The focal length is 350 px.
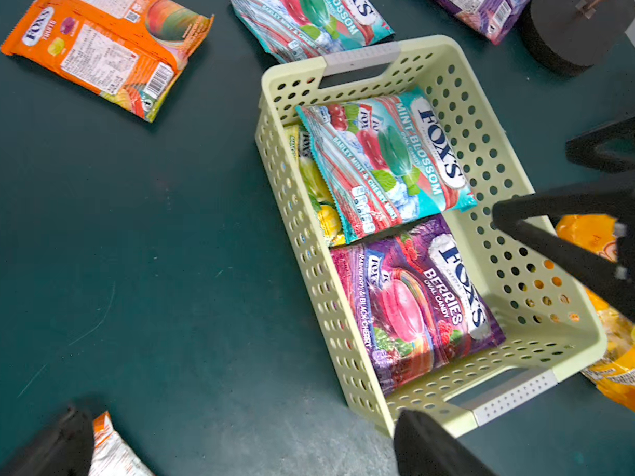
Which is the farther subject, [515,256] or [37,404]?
[515,256]

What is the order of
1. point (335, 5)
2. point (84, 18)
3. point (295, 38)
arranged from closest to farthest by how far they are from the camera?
1. point (84, 18)
2. point (295, 38)
3. point (335, 5)

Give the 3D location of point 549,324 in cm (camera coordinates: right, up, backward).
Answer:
(20.0, -7.2, -36.3)

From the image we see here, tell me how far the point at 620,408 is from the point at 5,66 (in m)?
0.691

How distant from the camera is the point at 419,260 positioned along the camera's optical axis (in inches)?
14.29

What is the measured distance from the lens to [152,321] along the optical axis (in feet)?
0.913

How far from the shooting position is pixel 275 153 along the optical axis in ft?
1.007

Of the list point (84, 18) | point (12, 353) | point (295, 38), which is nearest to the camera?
point (12, 353)

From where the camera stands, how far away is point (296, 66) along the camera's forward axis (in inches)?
11.73

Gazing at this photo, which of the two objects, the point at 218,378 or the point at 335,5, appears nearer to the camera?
the point at 218,378

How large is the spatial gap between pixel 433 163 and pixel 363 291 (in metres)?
0.141

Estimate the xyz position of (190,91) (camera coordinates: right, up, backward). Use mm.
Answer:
(-132, 143, -342)

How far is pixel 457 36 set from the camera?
19.41 inches

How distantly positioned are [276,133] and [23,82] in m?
0.249

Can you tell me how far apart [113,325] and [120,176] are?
12.8 centimetres

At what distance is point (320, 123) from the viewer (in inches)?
13.33

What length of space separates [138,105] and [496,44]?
44.6 centimetres

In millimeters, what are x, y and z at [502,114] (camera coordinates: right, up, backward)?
(218, 142, -483)

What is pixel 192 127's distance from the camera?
33.3 cm

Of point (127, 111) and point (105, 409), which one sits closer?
point (105, 409)

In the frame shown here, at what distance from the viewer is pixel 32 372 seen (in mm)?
236

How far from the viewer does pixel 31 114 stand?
10.92 inches

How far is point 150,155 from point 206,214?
77mm
